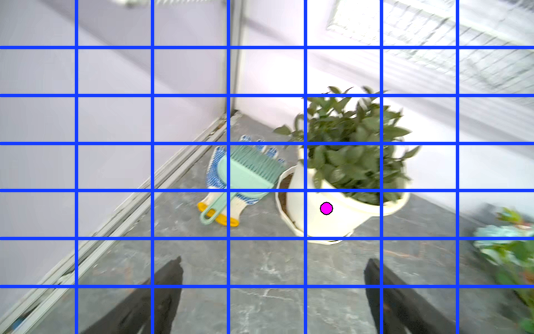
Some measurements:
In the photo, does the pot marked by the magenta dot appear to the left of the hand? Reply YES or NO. NO
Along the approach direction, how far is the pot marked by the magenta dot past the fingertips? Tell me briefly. 14 cm more.
